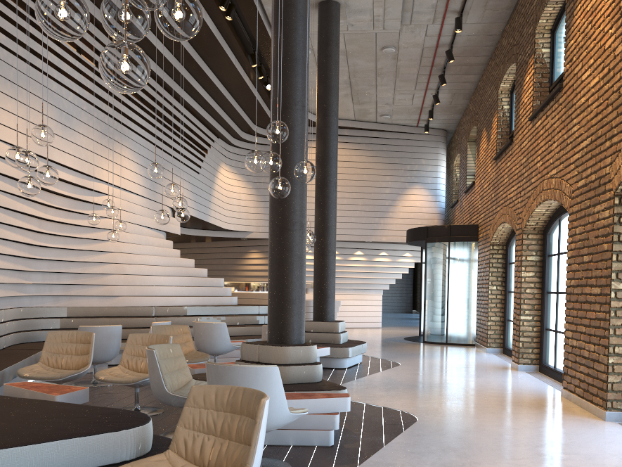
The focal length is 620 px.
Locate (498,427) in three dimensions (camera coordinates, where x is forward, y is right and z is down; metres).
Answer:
(5.54, 1.74, 1.78)

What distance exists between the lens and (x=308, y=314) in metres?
18.3

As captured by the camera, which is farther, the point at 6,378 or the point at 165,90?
the point at 165,90

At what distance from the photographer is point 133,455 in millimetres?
3006

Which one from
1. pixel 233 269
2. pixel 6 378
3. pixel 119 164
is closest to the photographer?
pixel 6 378

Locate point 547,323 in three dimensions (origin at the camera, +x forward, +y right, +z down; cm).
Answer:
(948, 367, 138)

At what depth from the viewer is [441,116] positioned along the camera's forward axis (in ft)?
58.8

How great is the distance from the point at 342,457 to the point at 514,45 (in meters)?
8.97

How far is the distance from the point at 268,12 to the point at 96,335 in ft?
21.5

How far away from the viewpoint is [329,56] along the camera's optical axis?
10.7m

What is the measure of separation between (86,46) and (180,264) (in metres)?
4.05

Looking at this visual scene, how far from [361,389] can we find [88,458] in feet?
16.9

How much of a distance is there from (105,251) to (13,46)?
3.59m

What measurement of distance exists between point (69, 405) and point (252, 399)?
4.29 feet

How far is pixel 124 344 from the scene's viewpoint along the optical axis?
9.60 m

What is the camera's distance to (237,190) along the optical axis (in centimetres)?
1806

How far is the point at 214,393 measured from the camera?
3.06m

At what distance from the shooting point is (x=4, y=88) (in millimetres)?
7399

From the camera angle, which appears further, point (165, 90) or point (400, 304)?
point (400, 304)

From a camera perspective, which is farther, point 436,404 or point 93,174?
point 93,174

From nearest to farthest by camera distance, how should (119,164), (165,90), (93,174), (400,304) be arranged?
1. (93,174)
2. (119,164)
3. (165,90)
4. (400,304)

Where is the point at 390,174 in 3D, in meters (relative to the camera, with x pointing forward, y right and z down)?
(18.91, 2.38, -1.73)

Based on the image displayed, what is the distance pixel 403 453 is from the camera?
458 centimetres
